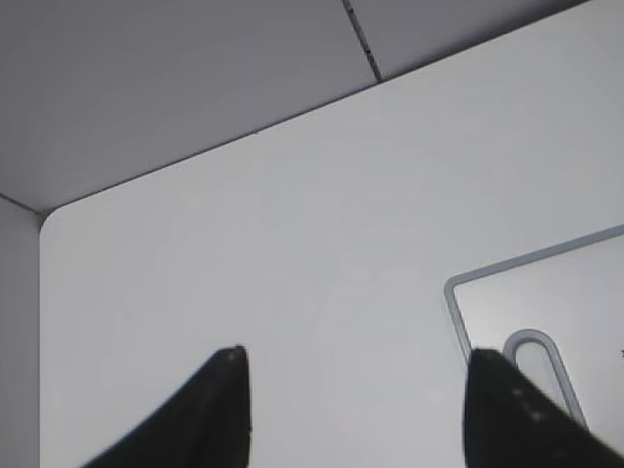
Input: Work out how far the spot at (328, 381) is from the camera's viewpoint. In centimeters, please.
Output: Around 51 centimetres.
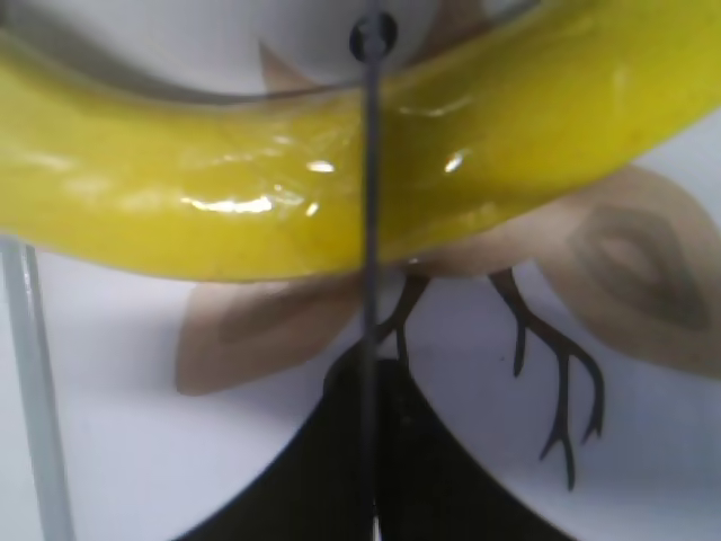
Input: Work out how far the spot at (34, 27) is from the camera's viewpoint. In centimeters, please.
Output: Around 12 centimetres.
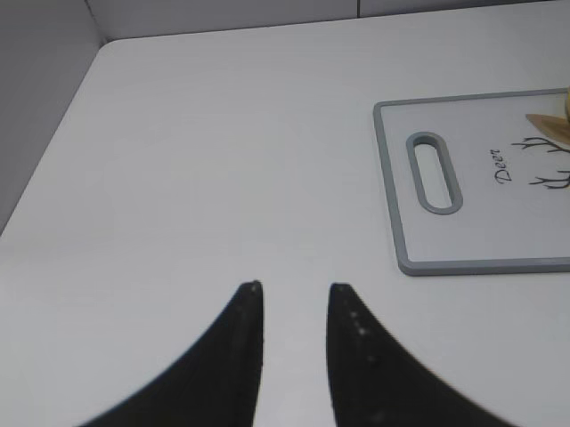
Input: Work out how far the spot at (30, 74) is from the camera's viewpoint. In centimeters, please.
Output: Around 51 centimetres.
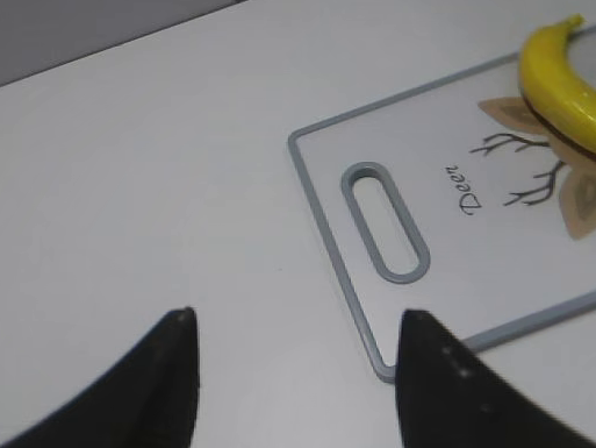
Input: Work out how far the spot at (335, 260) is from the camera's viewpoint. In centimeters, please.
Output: Around 42 centimetres.
